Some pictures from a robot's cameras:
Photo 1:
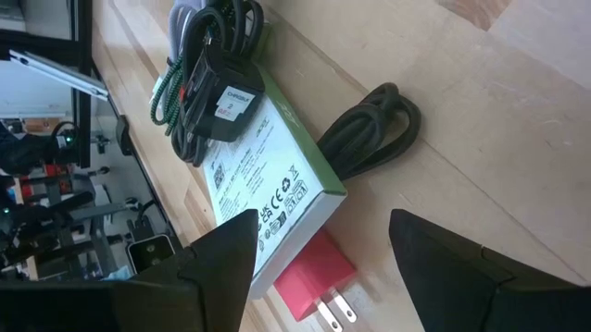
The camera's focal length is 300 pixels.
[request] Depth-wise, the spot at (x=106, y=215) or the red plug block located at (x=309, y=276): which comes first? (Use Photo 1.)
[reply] When the spot at (x=106, y=215) and the red plug block located at (x=309, y=276) are compared by distance to the camera, the closer is the red plug block located at (x=309, y=276).
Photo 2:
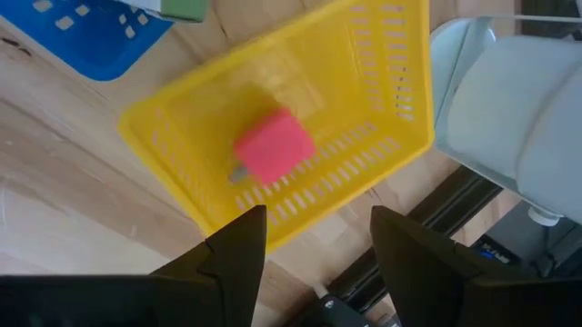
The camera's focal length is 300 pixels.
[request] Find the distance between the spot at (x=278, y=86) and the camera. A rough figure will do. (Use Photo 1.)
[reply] The spot at (x=278, y=86) appears at a camera distance of 19 cm.
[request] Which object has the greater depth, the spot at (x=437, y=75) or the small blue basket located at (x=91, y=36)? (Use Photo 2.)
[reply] As for the spot at (x=437, y=75) and the small blue basket located at (x=91, y=36), the farther away is the spot at (x=437, y=75).
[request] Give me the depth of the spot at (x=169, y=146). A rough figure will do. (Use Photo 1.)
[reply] Measured from the camera, the spot at (x=169, y=146) is 33 cm away.
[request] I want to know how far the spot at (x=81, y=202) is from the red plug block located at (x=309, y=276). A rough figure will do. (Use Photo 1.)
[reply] The segment joining the spot at (x=81, y=202) and the red plug block located at (x=309, y=276) has a length of 74 cm.
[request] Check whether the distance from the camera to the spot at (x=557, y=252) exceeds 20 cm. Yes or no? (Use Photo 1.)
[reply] no
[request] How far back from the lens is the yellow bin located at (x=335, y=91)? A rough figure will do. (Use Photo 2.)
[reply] Along the camera's viewing axis, the yellow bin located at (x=335, y=91) is 21 cm out.
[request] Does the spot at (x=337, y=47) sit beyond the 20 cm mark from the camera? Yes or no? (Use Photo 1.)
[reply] no
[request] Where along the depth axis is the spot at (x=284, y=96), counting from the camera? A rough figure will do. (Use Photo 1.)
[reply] From the lens, the spot at (x=284, y=96) is about 18 cm away.
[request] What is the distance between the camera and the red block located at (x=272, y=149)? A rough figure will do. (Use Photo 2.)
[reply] The z-distance from the camera to the red block located at (x=272, y=149) is 17 cm.
